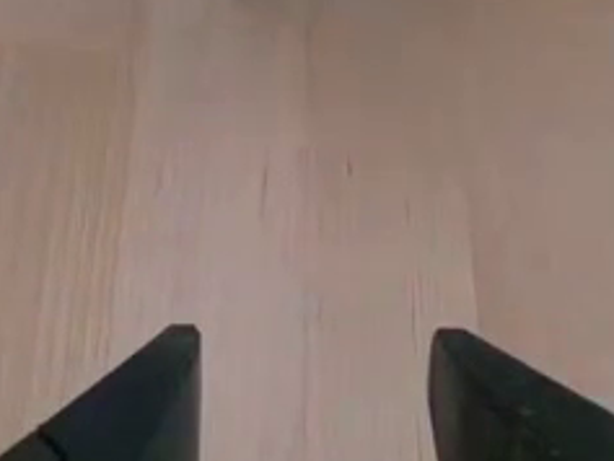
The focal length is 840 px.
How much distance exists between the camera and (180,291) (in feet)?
0.657

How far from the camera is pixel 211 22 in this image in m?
0.240

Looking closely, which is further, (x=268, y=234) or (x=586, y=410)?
(x=268, y=234)

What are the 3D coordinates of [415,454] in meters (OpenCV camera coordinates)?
(0.025, 0.052, 0.199)

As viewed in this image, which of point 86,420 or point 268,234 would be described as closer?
point 86,420

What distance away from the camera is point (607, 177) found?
25.6 cm

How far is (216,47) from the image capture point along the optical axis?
0.237 metres

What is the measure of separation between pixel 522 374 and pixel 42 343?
0.123 meters

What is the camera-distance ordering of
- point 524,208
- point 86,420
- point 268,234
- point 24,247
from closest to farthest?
1. point 86,420
2. point 24,247
3. point 268,234
4. point 524,208

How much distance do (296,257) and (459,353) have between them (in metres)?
0.117

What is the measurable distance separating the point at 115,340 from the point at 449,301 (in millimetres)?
86

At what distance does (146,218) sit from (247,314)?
3.4cm

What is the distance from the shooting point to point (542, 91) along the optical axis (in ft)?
0.869

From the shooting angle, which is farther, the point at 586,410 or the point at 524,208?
the point at 524,208

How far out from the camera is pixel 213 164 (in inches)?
8.63

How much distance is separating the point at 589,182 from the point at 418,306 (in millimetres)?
73

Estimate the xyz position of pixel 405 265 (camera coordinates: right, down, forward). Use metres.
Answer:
(0.025, 0.009, 0.222)

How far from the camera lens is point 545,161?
25.2 centimetres

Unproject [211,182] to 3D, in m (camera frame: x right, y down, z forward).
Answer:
(-0.025, -0.012, 0.216)

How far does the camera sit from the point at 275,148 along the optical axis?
22.7 centimetres

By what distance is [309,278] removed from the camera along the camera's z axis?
212 mm

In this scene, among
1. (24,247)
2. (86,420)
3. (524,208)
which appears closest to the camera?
(86,420)

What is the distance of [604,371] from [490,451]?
5.94 inches
